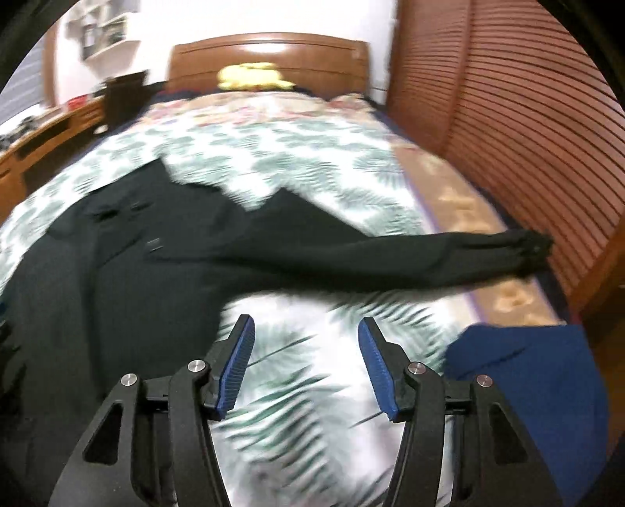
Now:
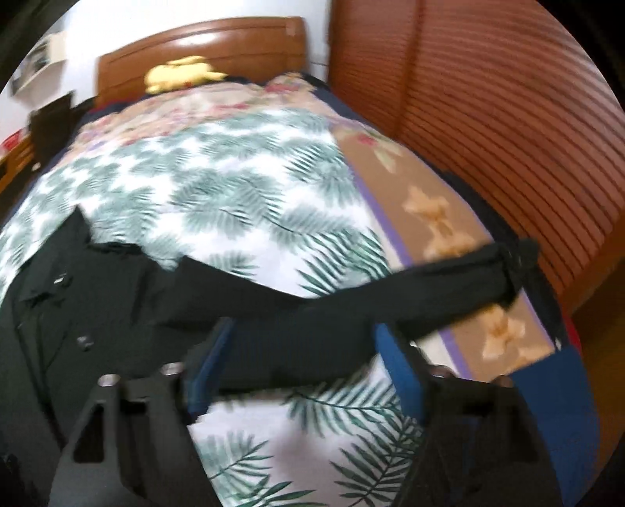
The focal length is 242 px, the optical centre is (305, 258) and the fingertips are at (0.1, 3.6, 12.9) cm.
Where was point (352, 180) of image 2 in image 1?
[400, 174]
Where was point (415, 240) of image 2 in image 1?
[444, 219]
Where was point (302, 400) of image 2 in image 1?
[351, 306]
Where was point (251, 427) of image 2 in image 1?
[304, 321]
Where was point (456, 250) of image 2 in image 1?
[477, 231]
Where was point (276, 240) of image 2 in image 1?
[339, 204]
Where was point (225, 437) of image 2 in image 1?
[278, 325]
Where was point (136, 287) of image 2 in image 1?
[218, 213]
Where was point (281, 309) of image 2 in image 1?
[344, 240]
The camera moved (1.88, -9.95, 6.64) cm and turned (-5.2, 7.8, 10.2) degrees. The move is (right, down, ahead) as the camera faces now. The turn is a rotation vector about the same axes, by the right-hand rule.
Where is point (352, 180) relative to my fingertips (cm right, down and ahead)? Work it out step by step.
Match in image 1: (400, 174)
Lens distortion: too large to triangulate
Estimated depth ≈ 33.1 cm
Right of the camera ≈ 6.8 cm
Down from the camera ≈ -11.4 cm
From the fingertips = (right, down, depth) - fingertips = (6.8, -11.4, 33.1) - (0.1, 3.6, 12.9) = (6.7, -15.0, 20.2) cm
If I closed now, would that point be between the fingertips? no
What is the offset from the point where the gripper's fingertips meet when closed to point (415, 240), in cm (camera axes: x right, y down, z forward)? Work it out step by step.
Match in image 1: (444, 219)
Lens distortion: too large to triangulate
Estimated depth ≈ 26.6 cm
Right of the camera ≈ 13.0 cm
Down from the camera ≈ -2.2 cm
From the fingertips = (right, down, depth) - fingertips = (13.0, -2.2, 26.6) - (0.1, 3.6, 12.9) = (12.9, -5.8, 13.7) cm
If I closed now, would that point be between the fingertips? no
